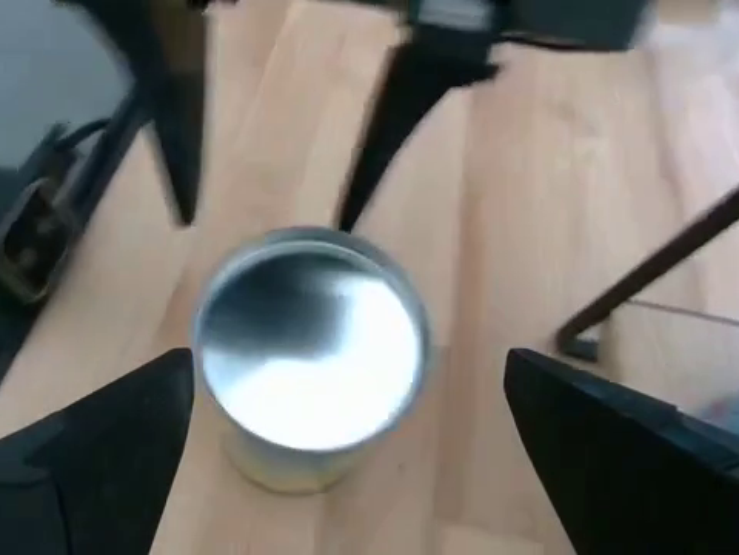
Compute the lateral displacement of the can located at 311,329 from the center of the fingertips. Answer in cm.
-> 1.0 cm to the left
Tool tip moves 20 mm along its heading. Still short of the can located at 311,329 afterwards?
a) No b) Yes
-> b
